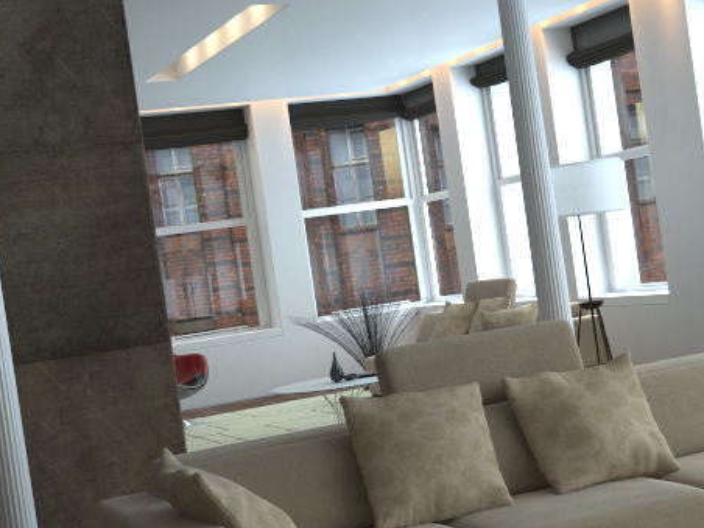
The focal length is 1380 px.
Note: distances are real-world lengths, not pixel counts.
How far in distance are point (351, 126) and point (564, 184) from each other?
19.1 ft

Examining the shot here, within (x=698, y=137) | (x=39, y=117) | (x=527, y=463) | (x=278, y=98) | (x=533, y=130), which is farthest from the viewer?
(x=278, y=98)

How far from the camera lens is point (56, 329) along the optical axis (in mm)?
6748

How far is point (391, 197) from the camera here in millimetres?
15218

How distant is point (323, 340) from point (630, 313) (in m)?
4.30

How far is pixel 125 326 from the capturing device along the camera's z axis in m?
6.87

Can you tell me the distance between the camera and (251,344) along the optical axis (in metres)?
14.2

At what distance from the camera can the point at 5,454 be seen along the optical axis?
6333 mm

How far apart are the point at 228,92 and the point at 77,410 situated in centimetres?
679

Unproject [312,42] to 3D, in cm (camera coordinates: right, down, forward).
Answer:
(-31, -173, 1085)

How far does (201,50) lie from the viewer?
1113 cm

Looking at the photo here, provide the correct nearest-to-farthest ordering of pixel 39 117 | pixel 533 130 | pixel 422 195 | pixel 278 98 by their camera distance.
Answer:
1. pixel 39 117
2. pixel 533 130
3. pixel 278 98
4. pixel 422 195

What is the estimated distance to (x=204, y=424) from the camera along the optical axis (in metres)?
12.1

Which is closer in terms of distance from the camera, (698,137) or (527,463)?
(527,463)

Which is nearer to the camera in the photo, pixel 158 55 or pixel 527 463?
pixel 527 463

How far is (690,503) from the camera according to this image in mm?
4410

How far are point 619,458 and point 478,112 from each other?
358 inches

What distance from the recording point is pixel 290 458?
4.59 meters

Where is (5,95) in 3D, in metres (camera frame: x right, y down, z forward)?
(-1.65, -0.81, 6.71)

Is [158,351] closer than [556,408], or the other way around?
[556,408]

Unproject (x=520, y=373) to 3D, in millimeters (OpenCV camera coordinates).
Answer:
(615, 396, 4998)

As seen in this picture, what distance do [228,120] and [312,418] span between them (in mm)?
4194

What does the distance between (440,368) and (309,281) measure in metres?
9.56
